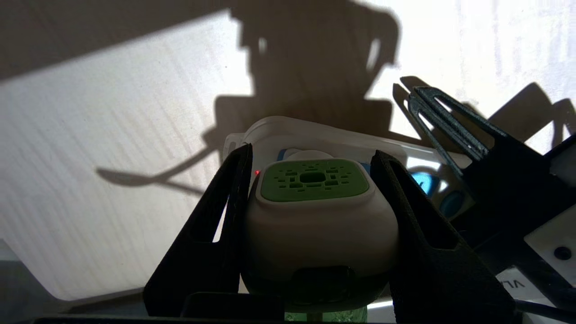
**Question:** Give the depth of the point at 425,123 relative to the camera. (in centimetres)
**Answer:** ~20.1 cm

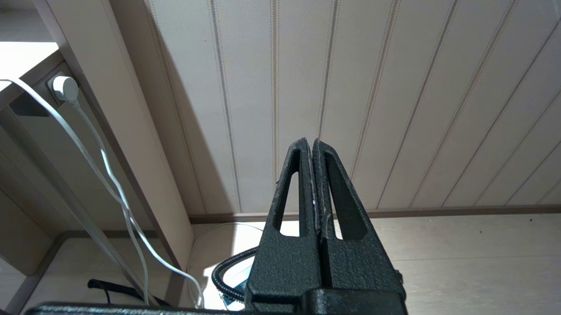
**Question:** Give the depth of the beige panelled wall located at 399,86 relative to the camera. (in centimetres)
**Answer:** ~75.2 cm

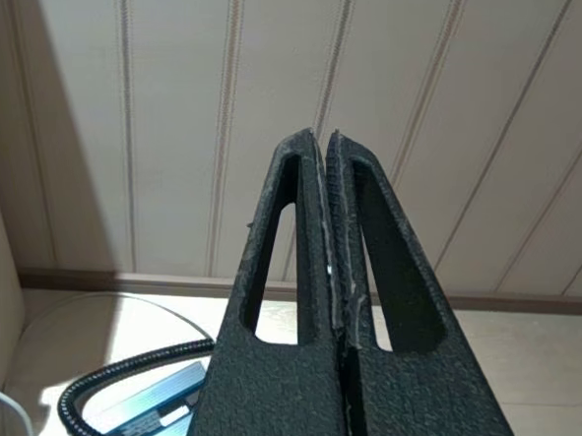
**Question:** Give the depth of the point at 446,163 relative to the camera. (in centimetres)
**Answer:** ~94.9 cm

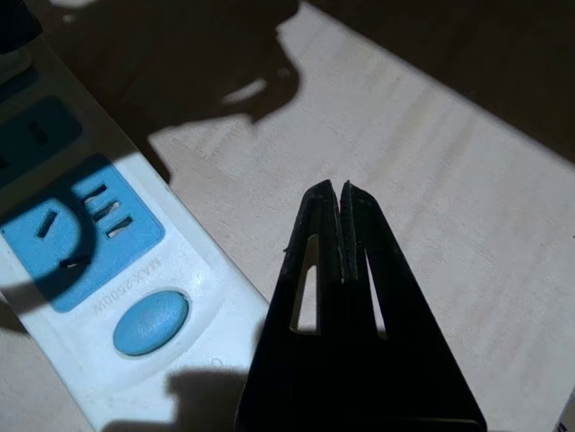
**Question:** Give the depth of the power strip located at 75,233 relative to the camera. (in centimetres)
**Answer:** ~13.4 cm

